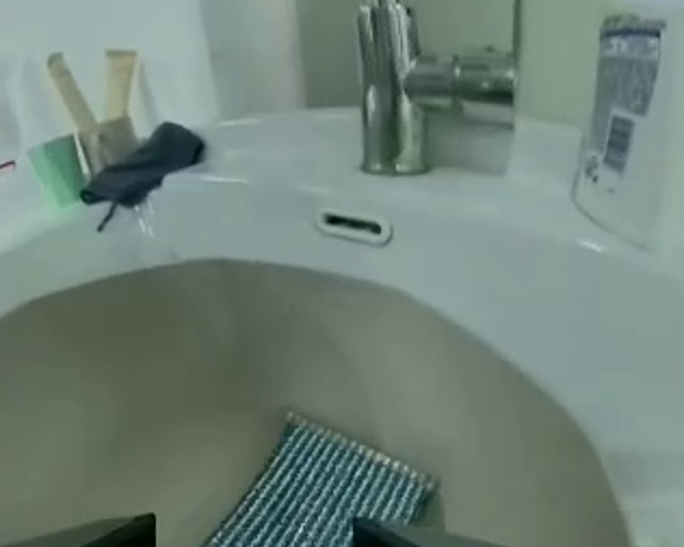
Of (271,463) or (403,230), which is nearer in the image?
(271,463)

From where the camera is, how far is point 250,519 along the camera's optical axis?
0.436ft

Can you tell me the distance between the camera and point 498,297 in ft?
0.564

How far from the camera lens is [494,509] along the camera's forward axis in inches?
4.92

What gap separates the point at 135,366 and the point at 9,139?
58.17 inches

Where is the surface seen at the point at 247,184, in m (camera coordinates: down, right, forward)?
(-0.073, -0.072, 0.258)

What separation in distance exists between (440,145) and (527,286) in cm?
12.8

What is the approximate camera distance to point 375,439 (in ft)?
0.594

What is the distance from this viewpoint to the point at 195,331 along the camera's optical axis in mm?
191

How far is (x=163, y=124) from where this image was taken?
15.43 inches

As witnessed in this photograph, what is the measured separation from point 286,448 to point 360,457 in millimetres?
44

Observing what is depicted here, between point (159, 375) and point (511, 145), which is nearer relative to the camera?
point (159, 375)

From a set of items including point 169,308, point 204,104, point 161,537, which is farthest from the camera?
point 204,104

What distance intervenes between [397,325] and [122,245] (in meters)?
0.323

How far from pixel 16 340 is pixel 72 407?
50 mm

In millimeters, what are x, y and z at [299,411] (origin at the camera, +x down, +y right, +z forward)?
(85, -24, 189)

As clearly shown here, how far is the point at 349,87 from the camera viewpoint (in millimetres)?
435

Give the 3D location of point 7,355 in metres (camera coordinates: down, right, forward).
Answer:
(0.032, -0.170, 0.110)

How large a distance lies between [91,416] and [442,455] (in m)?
0.200

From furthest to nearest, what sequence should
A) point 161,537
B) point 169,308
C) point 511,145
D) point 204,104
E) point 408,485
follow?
point 204,104 > point 511,145 > point 169,308 > point 408,485 > point 161,537

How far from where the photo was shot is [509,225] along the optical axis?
0.167 metres

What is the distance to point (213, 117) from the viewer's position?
0.404 metres

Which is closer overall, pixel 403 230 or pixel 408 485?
pixel 408 485
